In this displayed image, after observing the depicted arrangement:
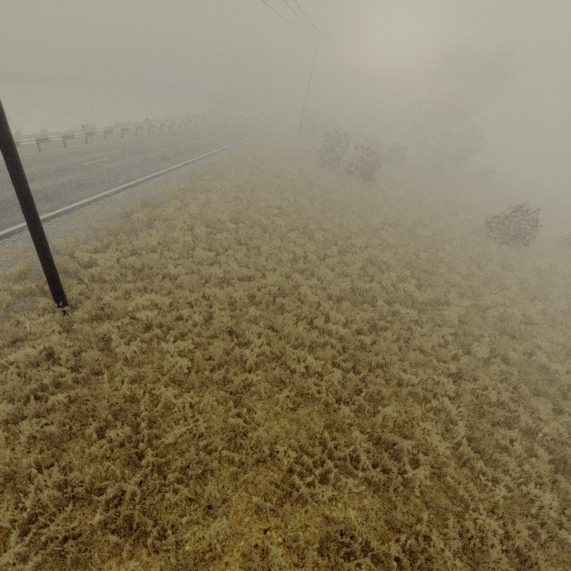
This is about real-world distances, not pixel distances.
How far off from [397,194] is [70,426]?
2646cm

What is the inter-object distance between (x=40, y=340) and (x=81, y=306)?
1.34 metres

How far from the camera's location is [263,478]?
5871 mm

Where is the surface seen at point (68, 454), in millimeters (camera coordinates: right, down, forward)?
(-4286, 3336, 5633)

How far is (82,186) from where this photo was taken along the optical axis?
1504cm

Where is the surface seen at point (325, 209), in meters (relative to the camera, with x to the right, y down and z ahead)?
(2.55, -4.90, 18.33)

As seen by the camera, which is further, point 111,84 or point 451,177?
point 111,84

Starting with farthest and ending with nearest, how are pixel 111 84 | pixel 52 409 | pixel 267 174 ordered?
pixel 111 84, pixel 267 174, pixel 52 409

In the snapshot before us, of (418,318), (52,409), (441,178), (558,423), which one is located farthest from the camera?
(441,178)

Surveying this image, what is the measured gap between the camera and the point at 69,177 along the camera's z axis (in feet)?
51.1

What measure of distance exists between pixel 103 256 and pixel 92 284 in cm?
130

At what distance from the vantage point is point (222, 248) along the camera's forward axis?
40.8 ft

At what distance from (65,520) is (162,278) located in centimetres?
720

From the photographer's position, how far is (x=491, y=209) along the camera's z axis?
26.9m

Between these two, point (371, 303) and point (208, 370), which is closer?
point (208, 370)

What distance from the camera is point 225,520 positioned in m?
5.22

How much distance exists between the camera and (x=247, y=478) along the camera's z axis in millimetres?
5691

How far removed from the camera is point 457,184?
34.4m

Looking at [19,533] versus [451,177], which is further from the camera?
[451,177]

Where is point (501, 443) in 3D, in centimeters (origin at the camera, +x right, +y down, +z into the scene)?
(546, 400, 721)
